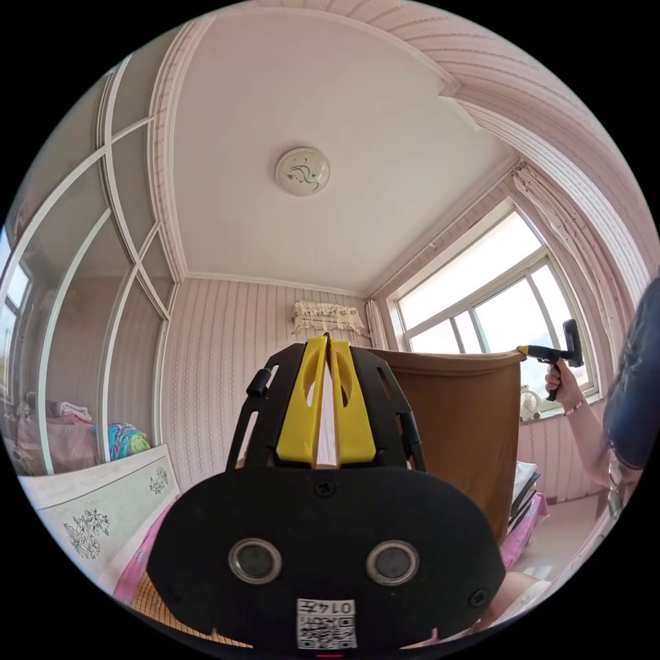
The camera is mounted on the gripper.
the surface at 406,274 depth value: 2.72 metres
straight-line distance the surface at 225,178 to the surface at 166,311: 1.54 metres
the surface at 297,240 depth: 2.04 metres
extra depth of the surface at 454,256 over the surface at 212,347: 0.30 metres
